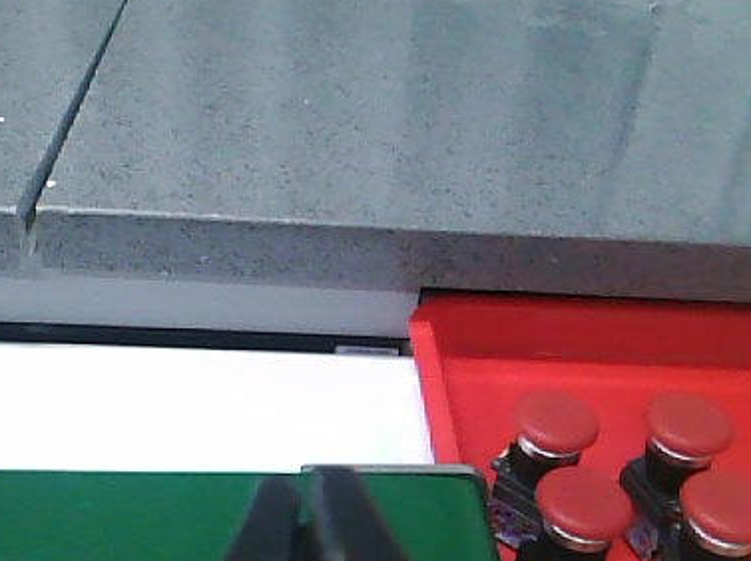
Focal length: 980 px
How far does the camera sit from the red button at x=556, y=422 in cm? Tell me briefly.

It's 42.7 cm away.

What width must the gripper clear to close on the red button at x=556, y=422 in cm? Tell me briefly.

Approximately 3.5 cm.

